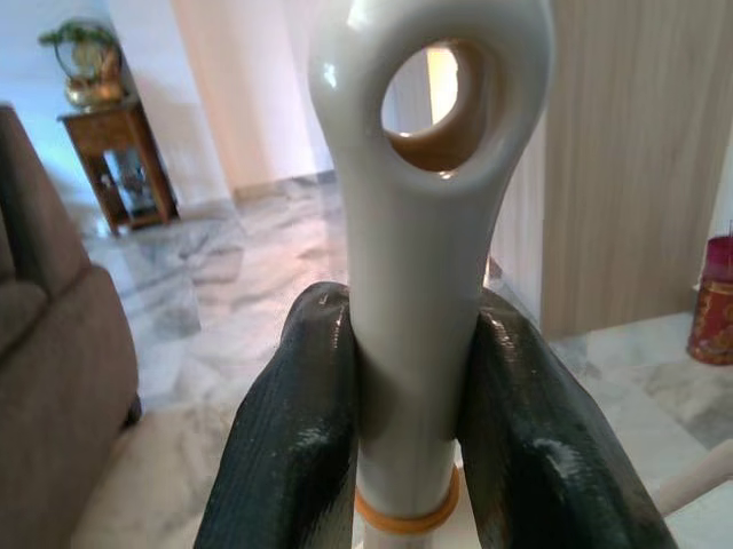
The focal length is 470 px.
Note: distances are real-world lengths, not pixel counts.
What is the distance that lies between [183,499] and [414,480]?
111.2cm

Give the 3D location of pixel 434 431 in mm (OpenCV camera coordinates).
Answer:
(11, 27, 80)

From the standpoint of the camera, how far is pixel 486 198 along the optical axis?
2.48 inches

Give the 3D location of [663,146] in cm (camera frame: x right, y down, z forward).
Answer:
(67.3, -28.8, 106.4)

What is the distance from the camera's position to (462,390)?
0.253ft

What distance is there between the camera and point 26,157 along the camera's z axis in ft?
3.058

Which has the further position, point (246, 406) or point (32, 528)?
point (32, 528)

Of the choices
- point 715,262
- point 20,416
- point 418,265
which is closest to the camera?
point 418,265

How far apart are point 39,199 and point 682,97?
1376 mm

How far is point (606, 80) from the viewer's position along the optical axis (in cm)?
98.2

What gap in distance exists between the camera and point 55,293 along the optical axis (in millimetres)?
944

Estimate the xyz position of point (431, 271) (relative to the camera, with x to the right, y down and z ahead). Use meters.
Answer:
(0.008, 0.000, 0.062)

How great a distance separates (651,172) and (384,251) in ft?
4.076

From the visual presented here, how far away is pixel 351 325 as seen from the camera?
75 millimetres

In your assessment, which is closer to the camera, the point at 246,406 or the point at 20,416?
the point at 246,406

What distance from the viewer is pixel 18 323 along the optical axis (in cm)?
84.8

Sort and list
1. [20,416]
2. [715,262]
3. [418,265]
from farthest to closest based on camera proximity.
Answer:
[715,262]
[20,416]
[418,265]

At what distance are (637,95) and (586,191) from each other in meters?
0.223

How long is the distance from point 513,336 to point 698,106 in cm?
124.3

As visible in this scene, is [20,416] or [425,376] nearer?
[425,376]

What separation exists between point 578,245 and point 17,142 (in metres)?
1.256

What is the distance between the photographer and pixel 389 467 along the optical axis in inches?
3.36

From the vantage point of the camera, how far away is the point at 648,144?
105.7 cm
